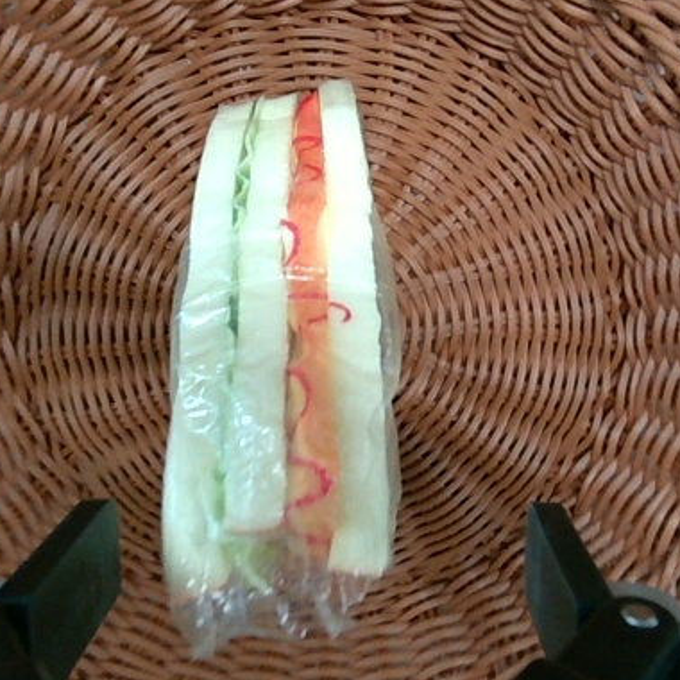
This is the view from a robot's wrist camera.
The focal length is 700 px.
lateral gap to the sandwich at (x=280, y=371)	Left: 1.1 cm.
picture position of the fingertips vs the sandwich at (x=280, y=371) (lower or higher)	Lower.
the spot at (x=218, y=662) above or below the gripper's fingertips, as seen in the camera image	Below.
